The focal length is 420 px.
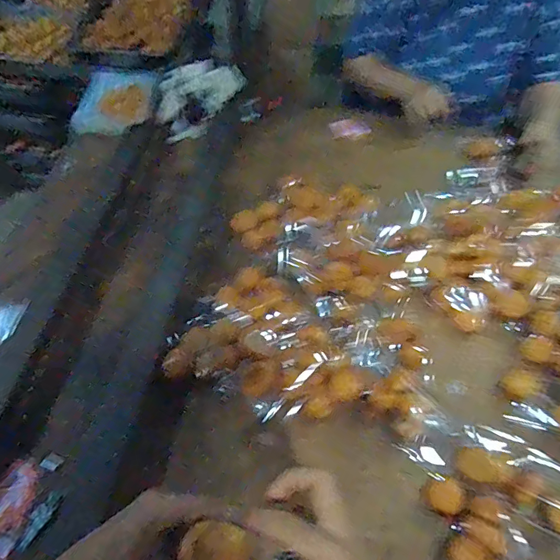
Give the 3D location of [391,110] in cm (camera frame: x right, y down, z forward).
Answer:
(28.2, -42.7, 105.8)

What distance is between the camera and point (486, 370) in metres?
0.728

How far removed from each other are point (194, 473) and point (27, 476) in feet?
0.764

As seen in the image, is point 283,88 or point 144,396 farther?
point 283,88

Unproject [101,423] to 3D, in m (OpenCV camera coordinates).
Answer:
(-0.278, 0.223, 0.653)

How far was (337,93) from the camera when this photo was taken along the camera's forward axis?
1.075 metres

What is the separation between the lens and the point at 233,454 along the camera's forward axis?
2.059ft

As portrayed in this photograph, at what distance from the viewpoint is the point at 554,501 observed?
23.31 inches

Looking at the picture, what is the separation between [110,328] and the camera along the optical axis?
70.8 cm

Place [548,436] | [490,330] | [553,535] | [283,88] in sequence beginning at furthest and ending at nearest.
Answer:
[283,88], [490,330], [548,436], [553,535]

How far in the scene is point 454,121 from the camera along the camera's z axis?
1028 mm

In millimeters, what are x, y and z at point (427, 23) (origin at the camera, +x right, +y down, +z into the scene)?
(380, -661, 1080)

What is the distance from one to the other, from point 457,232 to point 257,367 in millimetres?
457

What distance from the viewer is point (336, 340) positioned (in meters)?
0.708

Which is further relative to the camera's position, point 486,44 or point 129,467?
point 486,44

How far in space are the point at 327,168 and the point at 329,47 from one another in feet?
0.997

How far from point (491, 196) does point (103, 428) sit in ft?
2.890

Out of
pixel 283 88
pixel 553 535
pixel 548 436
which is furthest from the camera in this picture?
pixel 283 88

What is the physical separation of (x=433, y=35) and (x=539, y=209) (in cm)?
55.3

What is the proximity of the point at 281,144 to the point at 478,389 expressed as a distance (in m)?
0.737

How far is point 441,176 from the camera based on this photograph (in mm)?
1035

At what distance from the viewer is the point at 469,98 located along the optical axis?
1.052 meters

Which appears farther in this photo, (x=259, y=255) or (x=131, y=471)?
(x=259, y=255)
